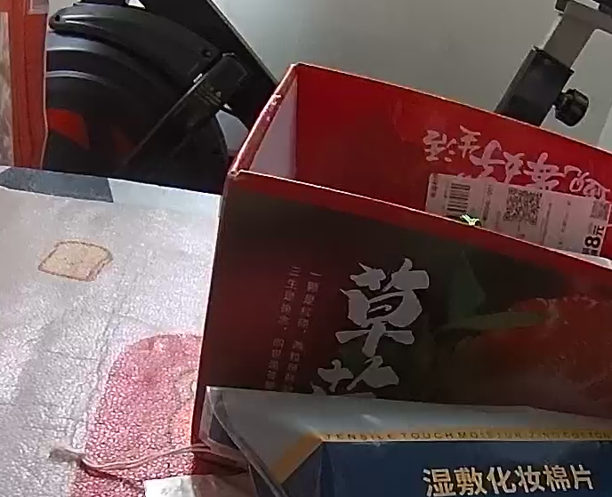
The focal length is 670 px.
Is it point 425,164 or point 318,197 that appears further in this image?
point 425,164

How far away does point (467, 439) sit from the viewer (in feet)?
0.627

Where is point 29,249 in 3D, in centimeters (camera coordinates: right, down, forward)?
(-17.6, -0.5, 40.2)

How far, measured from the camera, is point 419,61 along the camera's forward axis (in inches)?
44.82

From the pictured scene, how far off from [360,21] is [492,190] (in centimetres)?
77.2

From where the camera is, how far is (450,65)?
1.138 metres

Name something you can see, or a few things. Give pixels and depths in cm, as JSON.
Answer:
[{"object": "exercise bike", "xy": [182, 51], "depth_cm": 85.3}, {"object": "red strawberry box", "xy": [521, 330], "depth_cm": 22.6}]

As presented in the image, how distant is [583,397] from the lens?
23.5 cm

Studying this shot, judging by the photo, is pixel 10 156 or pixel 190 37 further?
pixel 190 37

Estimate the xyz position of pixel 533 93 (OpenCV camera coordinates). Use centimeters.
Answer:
(31.0, -22.6, 87.7)

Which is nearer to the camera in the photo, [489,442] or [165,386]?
[489,442]

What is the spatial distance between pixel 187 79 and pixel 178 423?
2.154 feet

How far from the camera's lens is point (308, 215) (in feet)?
0.713

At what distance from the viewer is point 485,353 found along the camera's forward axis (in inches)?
9.13

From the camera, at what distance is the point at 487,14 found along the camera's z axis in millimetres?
1096

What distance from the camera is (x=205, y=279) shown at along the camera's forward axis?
409mm

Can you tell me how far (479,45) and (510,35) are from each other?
61 millimetres

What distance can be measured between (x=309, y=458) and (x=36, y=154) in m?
0.677
